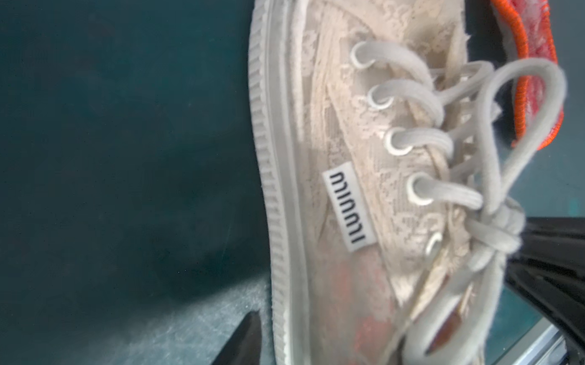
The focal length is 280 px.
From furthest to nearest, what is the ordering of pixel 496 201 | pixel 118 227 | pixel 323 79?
pixel 118 227 → pixel 323 79 → pixel 496 201

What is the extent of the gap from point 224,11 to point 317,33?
0.166 feet

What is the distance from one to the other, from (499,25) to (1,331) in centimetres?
29.9

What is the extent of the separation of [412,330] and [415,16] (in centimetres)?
10.2

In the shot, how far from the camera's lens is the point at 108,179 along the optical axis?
4.69 inches

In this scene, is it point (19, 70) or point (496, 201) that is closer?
point (496, 201)

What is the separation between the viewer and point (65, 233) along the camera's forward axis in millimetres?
116

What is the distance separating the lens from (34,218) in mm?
113

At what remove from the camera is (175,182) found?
0.414 ft

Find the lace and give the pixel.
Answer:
(422, 363)

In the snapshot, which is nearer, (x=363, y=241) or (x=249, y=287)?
(x=363, y=241)

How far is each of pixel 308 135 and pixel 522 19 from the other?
18.7cm

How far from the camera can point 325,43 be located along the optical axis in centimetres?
10.1

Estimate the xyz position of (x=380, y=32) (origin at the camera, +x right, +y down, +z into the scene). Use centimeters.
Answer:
(3.3, -5.3, 10.1)

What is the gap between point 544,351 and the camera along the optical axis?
0.219 metres

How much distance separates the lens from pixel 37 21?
110 mm

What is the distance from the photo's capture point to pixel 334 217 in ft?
0.293

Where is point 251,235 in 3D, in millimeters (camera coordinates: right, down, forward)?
(-18, 23, 137)
